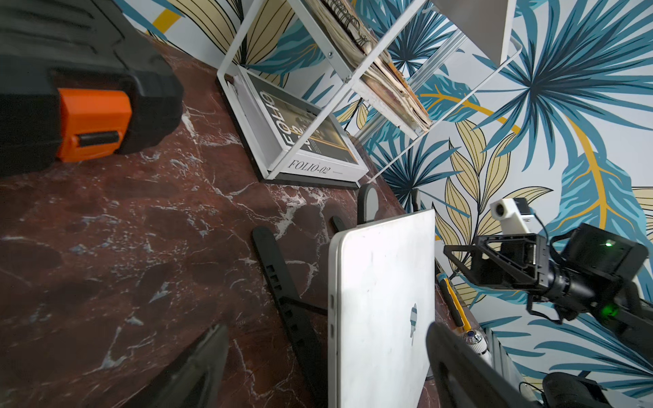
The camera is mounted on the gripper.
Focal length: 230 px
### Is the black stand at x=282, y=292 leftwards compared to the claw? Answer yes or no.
yes

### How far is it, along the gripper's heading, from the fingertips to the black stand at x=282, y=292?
10.9 cm

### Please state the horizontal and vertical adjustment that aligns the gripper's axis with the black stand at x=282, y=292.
4.5 cm to the left, 9.6 cm down

